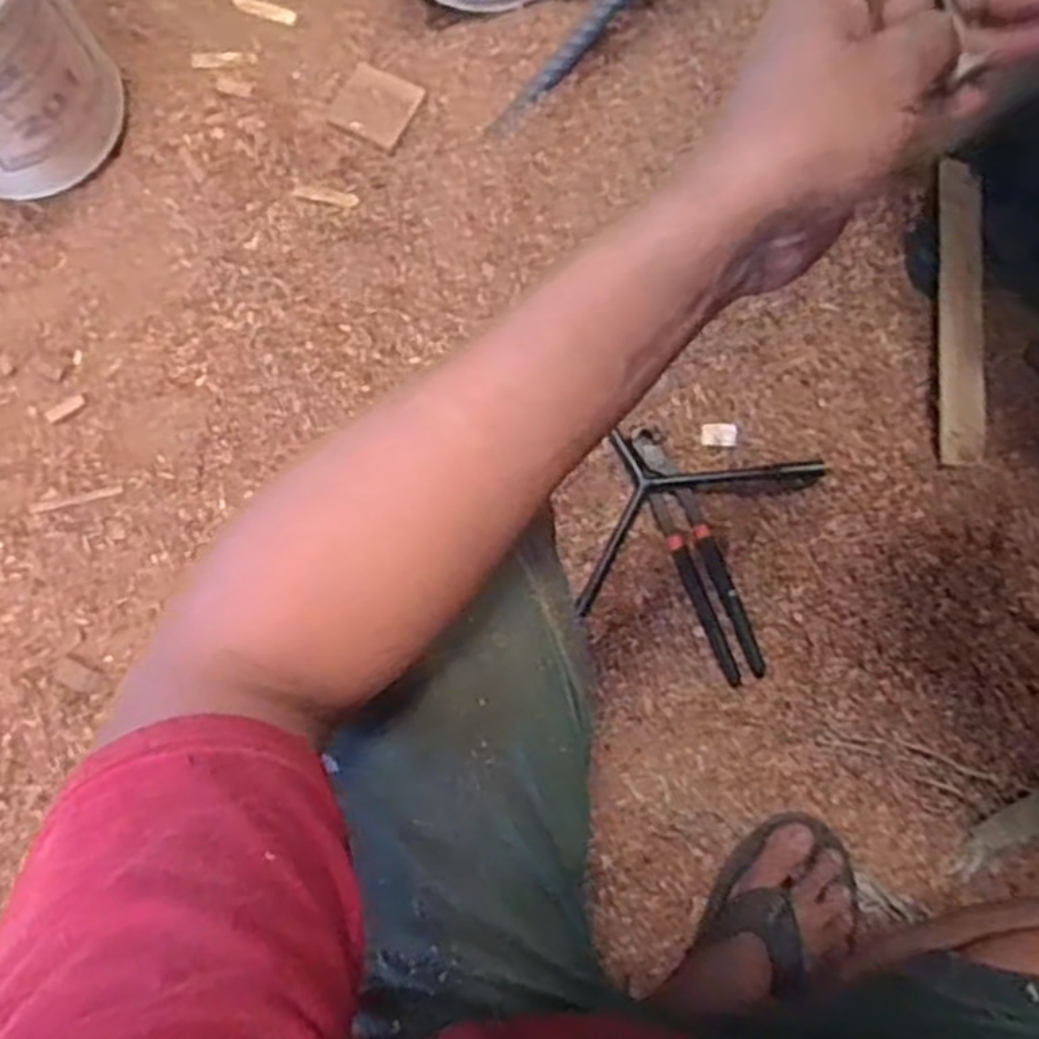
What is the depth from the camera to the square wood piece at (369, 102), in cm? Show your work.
Edges: (340, 87), (410, 123)
Real size across the view: about 7.0 cm
Apparent size = sqrt((410 - 340)^2 + (123 - 87)^2) = 79 px
Focal length: about 910 px
Depth = focal length * real size / apparent size = 910 * 7.0 / 79 = 80.6 cm
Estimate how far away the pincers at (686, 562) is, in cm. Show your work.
Edges: (645, 428), (756, 678)
Real size across the view: about 22.5 cm
Apparent size = sqrt((756 - 645)^2 + (678 - 428)^2) = 274 px
Depth = focal length * real size / apparent size = 910 * 22.5 / 274 = 74.7 cm
